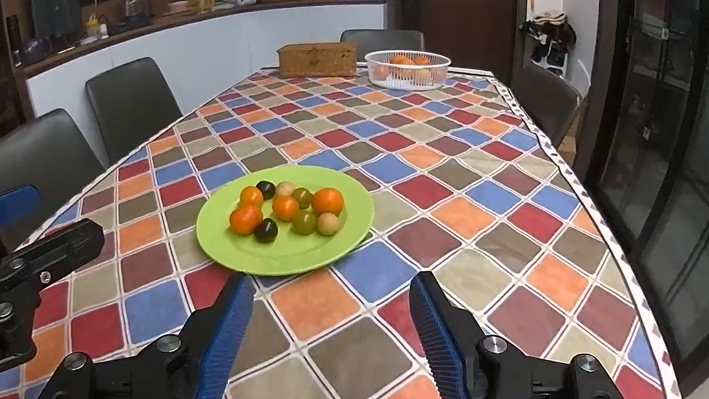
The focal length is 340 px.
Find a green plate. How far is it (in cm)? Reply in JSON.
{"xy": [293, 253], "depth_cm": 36.6}
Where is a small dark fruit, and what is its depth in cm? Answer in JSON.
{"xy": [266, 233], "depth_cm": 37.5}
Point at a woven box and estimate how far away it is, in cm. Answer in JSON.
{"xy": [299, 59], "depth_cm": 105.5}
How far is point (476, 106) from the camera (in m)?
0.790
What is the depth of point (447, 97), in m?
0.847
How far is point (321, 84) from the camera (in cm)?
99.1
